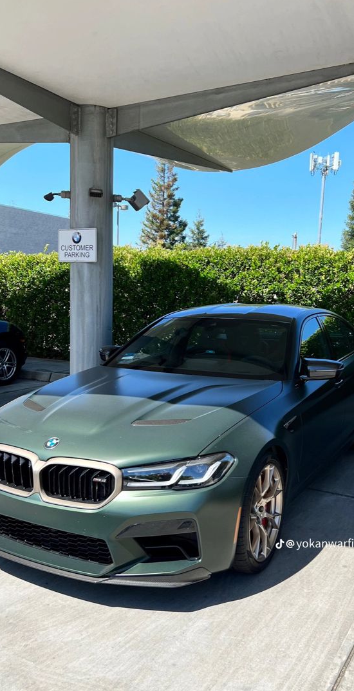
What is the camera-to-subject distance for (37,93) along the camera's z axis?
21.7 feet

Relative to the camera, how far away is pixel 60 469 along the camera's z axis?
9.39 ft

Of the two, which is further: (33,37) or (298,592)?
(33,37)

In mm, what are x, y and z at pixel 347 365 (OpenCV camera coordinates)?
(1368, 161, 4681)

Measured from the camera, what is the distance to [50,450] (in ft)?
9.64

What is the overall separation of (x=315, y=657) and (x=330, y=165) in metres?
67.0

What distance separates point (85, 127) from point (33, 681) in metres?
6.33

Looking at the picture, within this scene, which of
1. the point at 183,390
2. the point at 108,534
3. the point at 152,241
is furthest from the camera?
the point at 152,241

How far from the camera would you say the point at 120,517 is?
2.67m

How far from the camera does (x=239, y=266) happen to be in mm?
9433

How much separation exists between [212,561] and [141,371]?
66.3 inches

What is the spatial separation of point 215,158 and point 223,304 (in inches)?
210

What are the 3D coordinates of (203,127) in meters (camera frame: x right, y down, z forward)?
(0.36, -2.98, 8.09)

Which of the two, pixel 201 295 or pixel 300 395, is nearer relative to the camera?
pixel 300 395

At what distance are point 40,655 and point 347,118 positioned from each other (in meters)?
7.88

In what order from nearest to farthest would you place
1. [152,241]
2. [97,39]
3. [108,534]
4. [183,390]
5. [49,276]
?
[108,534], [183,390], [97,39], [49,276], [152,241]

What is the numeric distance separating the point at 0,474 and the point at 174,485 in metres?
1.00

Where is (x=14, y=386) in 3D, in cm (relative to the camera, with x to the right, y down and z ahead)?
(-250, 63, 900)

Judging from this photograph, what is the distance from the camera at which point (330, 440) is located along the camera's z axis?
13.6 feet

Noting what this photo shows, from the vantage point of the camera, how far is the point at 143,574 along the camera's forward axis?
2.69 meters

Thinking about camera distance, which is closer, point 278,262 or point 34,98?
point 34,98

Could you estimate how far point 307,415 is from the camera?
3.70 m

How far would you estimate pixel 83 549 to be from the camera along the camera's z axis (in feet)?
9.22
